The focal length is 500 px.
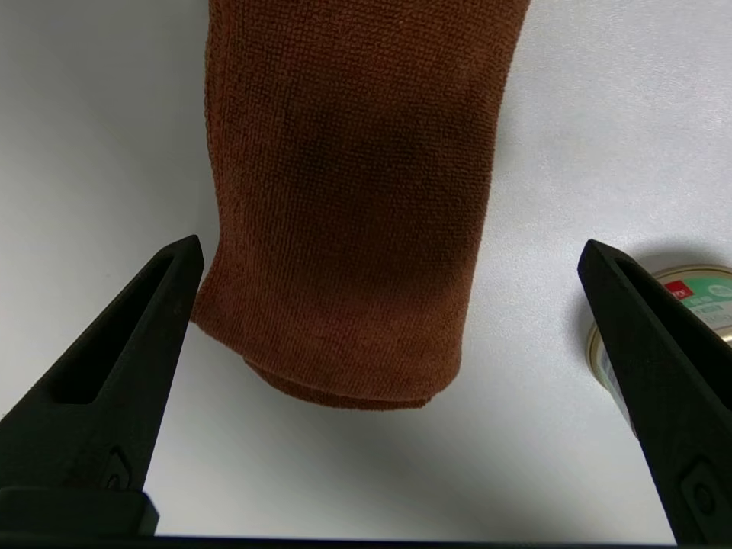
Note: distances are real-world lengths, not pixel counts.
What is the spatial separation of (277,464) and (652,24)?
0.23 meters

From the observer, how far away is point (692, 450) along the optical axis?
0.08 meters

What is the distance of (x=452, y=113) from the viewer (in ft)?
0.41

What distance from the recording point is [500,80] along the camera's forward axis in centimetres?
12.8

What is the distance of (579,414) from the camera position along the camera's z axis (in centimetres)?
21.9

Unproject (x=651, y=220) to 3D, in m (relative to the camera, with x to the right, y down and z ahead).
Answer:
(0.099, -0.019, 0.176)

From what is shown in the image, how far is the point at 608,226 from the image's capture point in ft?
0.58

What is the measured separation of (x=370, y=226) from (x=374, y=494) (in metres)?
0.17

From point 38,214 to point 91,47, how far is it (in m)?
0.07

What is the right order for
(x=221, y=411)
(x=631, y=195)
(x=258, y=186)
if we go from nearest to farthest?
(x=258, y=186), (x=631, y=195), (x=221, y=411)

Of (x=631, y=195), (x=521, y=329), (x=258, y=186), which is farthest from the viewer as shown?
(x=521, y=329)

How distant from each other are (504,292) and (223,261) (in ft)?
0.35

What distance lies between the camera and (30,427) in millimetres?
66

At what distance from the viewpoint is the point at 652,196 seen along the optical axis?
6.76 inches

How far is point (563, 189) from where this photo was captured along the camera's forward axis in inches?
6.75

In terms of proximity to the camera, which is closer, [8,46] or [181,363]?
[8,46]

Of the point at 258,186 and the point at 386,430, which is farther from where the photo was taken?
the point at 386,430

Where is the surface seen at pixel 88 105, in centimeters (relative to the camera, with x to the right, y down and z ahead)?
(-9.4, -5.7, 16.2)

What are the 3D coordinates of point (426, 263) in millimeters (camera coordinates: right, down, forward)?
(17, -3, 140)

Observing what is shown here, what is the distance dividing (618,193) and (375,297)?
0.09 metres

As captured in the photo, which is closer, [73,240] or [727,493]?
[727,493]

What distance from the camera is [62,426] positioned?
6.7cm

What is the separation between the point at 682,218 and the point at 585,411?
0.09 m
